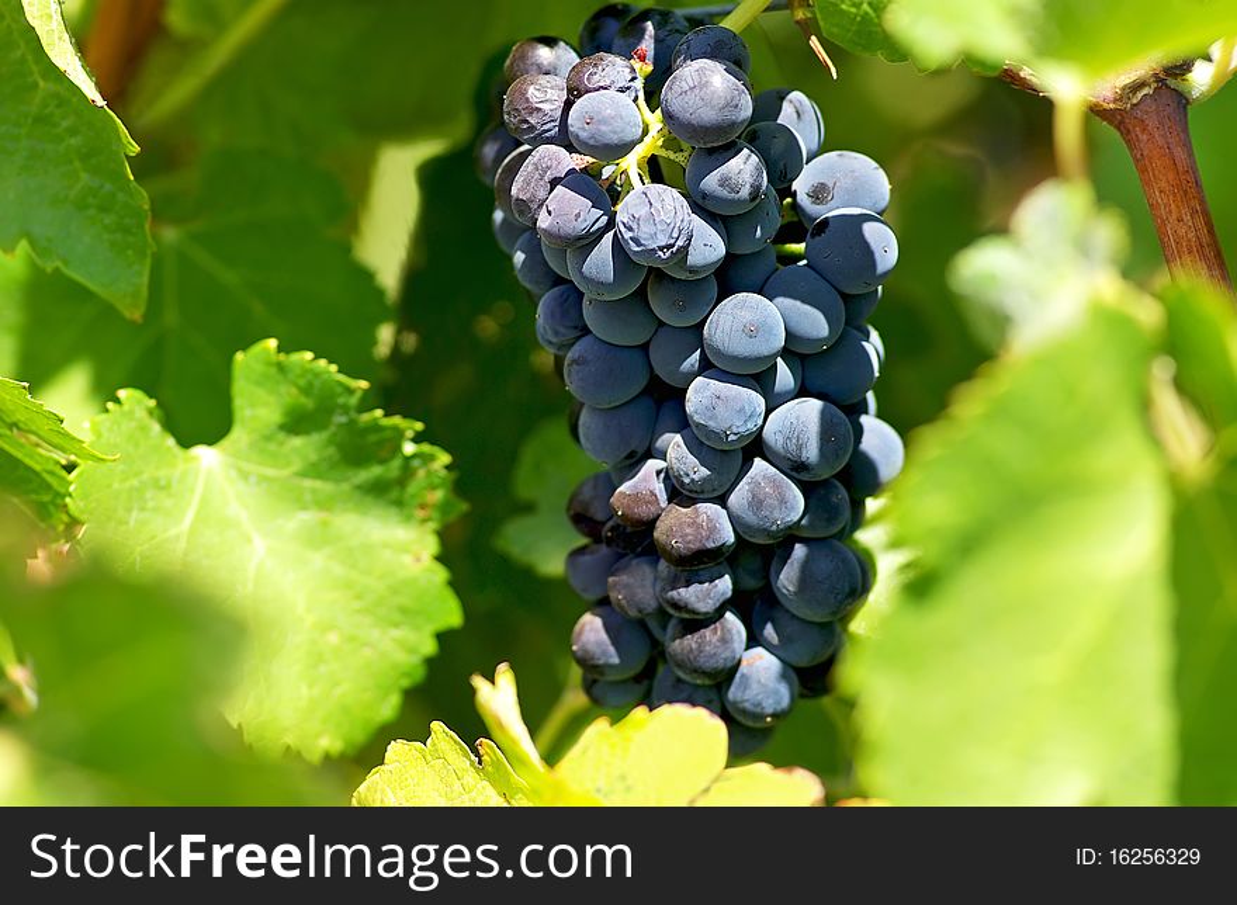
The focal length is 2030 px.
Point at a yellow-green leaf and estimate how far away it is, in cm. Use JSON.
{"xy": [442, 775], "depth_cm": 32.7}
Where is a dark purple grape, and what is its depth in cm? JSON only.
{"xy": [706, 103], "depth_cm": 30.2}
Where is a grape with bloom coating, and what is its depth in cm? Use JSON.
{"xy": [852, 249], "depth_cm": 31.7}
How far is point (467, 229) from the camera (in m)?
0.42
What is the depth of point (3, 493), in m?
0.34
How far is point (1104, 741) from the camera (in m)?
0.26
